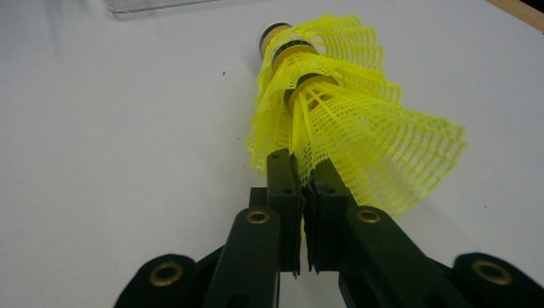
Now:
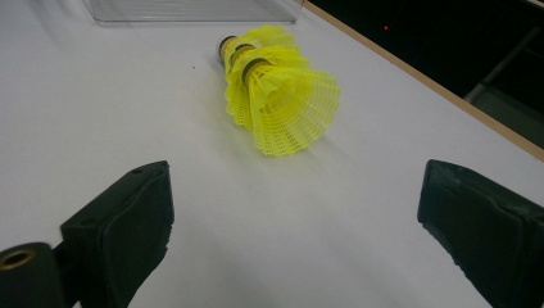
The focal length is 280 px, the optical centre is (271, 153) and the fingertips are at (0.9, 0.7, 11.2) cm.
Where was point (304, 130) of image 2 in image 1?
[382, 191]
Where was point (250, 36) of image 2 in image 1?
[308, 27]
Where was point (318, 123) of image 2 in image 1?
[409, 187]
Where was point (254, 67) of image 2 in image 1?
[304, 85]
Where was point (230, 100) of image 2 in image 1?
[260, 139]
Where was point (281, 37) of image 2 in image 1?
[355, 32]
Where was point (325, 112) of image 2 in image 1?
[424, 169]
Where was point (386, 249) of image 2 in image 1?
out of view
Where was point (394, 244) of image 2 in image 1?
out of view
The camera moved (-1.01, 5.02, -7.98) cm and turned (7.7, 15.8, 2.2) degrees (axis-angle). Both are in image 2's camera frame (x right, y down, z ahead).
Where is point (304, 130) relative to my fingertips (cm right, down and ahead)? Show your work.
Same point in image 1: (382, 191)
Lens distortion: small
Without the rotation = (382, 191) rotated by (-7.7, -15.8, -2.2) degrees = (303, 224)
Shift in y = 224 - 130 = 94 px
Pixels from centre = 224 - 153 = 71 px
Depth = (focal length × move down - pixels from centre × move ahead) / shift = (280 × 5.02 - 71 × (-7.98)) / 94 = (1405.6 - (-566.58)) / 94 = 1972.18 / 94 = 21.0 cm
Right of the camera = (x - centre x) × depth / focal length = (304 - 271) × 21.0 / 280 = 2.5 cm
Down from the camera = (y - centre y) × depth / focal length = (130 - 153) × 21.0 / 280 = -1.7 cm
Offset = (right, down, depth) - fingertips = (2.5, -1.7, 21.0) - (0.9, 0.7, 11.2) = (1.6, -2.4, 9.8) cm
If I closed now, would that point be between the fingertips? no
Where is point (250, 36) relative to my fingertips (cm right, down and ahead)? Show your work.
Same point in image 1: (308, 27)
Lens distortion: small
Without the rotation = (308, 27) rotated by (-7.7, -15.8, -2.2) degrees = (226, 70)
Shift in y = 70 - 36 = 34 px
Pixels from centre = 70 - 153 = -83 px
Depth = (focal length × move down - pixels from centre × move ahead) / shift = (280 × 5.02 - (-83) × (-7.98)) / 34 = (1405.6 - 662.34) / 34 = 743.26 / 34 = 21.9 cm
Right of the camera = (x - centre x) × depth / focal length = (250 - 271) × 21.9 / 280 = -1.6 cm
Down from the camera = (y - centre y) × depth / focal length = (36 - 153) × 21.9 / 280 = -9.2 cm
Offset = (right, down, depth) - fingertips = (-1.6, -9.2, 21.9) - (0.9, 0.7, 11.2) = (-2.5, -9.9, 10.7) cm
If I closed now, would that point be between the fingertips? no
